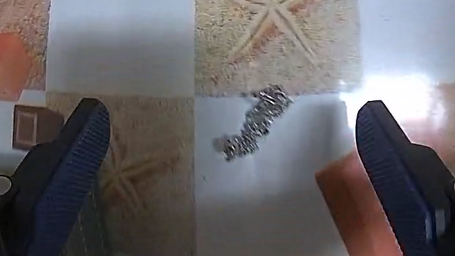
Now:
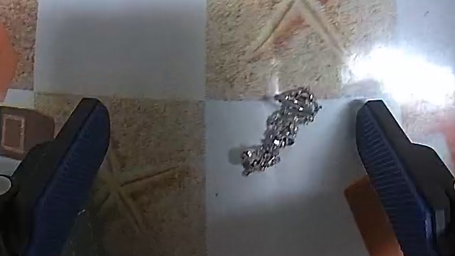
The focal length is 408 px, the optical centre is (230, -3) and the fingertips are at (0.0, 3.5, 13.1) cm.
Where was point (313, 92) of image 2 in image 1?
[285, 89]
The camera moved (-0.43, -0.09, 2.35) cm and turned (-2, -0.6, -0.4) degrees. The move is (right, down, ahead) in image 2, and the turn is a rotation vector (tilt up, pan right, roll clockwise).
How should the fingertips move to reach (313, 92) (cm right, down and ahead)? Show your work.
In image 1: (285, 89)
Lens distortion: small
With the camera's turn undone = (285, 89) rotated by (2, 0.6, 0.4) degrees = (288, 75)
Parallax in x = 288 − 313 = -25 px
Pixels from centre = 288 − 230 = 58 px
Depth = (focal length × move right − pixels from centre × move ahead) / parallax = (408 × (-0.43) − 58 × 2.35) / (-25) = (-175.44 − 136.3) / (-25) = -311.74 / (-25) = 12.5 cm
Right of the camera = (x − centre x) × depth / focal length = (313 − 230) × 12.5 / 408 = 2.5 cm
Down from the camera = (y − centre y) × depth / focal length = (92 − (-3)) × 12.5 / 408 = 2.9 cm
From the fingertips = (right, down, depth) − fingertips = (2.5, 2.9, 12.5) − (0.0, 3.5, 13.1) = (2.5, -0.6, -0.6) cm
Would closing now pinch that exact spot? maybe
